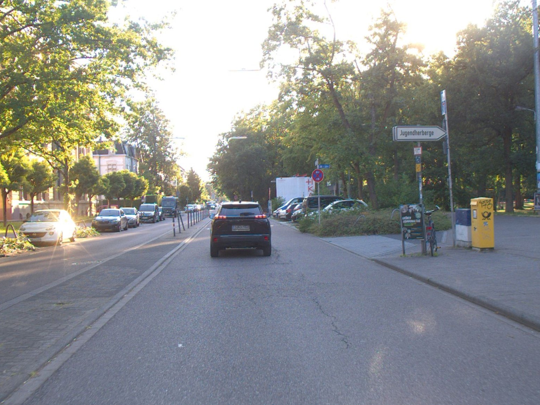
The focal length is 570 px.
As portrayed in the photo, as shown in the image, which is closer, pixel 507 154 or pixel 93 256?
pixel 93 256

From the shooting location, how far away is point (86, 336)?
6.60 m

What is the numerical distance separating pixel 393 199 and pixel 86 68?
16479mm

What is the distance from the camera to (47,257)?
1841 cm

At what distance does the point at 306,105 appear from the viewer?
3611 cm

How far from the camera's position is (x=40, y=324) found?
7370mm

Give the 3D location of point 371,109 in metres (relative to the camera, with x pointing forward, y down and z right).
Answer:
(30.00, -4.72, 5.43)

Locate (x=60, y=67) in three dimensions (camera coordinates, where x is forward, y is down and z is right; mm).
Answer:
(17059, -3868, -6291)

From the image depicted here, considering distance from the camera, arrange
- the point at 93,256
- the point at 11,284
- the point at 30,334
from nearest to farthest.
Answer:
the point at 30,334 → the point at 11,284 → the point at 93,256

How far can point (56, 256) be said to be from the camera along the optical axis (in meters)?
18.8

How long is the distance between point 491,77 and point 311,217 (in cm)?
1135

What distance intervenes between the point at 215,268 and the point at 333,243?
323 inches

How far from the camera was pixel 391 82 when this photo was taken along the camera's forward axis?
87.2 feet

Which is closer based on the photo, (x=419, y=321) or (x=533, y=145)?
(x=419, y=321)

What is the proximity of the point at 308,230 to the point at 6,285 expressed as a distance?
1804 cm

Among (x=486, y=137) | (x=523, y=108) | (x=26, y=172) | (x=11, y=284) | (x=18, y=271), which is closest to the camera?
(x=11, y=284)

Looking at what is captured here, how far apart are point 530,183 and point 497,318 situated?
26.1 metres

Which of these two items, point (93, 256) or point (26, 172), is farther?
point (26, 172)

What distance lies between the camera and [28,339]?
255 inches

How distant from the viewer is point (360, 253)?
16591 mm

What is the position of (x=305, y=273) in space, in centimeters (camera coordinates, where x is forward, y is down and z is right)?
(1226, 147, 78)

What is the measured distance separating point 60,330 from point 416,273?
7.18 metres

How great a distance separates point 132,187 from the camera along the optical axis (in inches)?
2980
